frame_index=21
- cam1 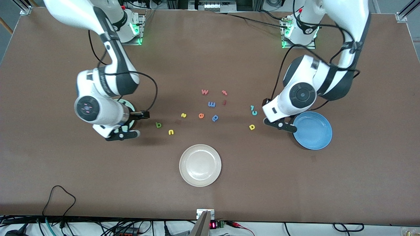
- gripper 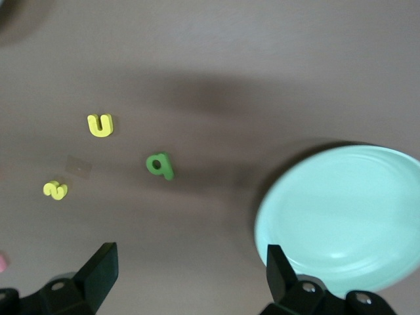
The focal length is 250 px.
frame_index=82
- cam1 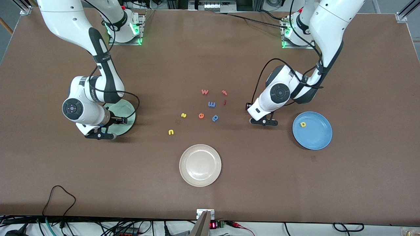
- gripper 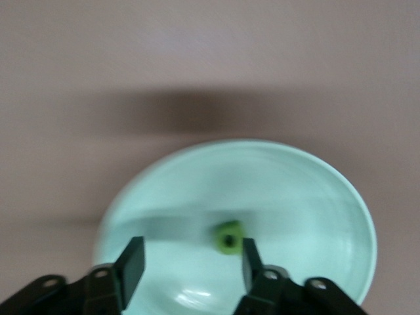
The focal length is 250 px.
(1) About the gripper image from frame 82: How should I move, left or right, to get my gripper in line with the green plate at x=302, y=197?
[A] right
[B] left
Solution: A
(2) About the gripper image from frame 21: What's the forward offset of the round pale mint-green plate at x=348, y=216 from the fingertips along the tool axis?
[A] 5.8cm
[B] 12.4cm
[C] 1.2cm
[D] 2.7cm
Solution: B
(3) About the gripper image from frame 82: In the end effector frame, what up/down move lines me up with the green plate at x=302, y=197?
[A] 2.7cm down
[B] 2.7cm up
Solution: B
